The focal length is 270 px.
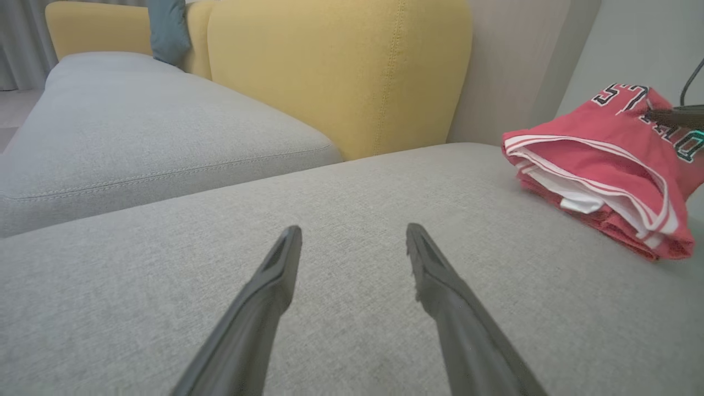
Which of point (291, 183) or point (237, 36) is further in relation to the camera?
point (237, 36)

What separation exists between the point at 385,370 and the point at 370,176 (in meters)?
0.232

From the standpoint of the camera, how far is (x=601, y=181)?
260 millimetres

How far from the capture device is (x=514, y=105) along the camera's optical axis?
0.631 m

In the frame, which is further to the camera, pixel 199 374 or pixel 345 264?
pixel 345 264

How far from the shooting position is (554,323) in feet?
0.526

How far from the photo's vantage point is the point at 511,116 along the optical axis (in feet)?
2.108

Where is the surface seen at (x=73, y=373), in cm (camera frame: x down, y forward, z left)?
(7.1, 10.8, 12.1)

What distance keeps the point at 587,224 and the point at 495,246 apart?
14.6cm

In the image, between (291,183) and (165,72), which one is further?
(165,72)

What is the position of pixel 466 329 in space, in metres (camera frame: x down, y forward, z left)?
(0.028, 0.063, -0.027)

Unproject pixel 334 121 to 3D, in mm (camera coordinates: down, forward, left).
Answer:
(-212, 642, 41)

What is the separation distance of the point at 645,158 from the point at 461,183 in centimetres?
17.9

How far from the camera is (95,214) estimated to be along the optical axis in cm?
33.0

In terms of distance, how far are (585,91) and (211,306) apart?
39.03 inches

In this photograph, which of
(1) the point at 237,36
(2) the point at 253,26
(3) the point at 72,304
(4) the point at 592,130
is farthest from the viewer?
(1) the point at 237,36

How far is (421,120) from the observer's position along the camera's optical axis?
2.039 feet

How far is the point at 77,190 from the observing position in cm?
32.3

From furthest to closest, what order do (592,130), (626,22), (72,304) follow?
1. (626,22)
2. (592,130)
3. (72,304)

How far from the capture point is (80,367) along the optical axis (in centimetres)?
11.1

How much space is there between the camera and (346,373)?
122mm

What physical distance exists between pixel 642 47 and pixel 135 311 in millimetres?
1044

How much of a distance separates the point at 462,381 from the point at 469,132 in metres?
0.766
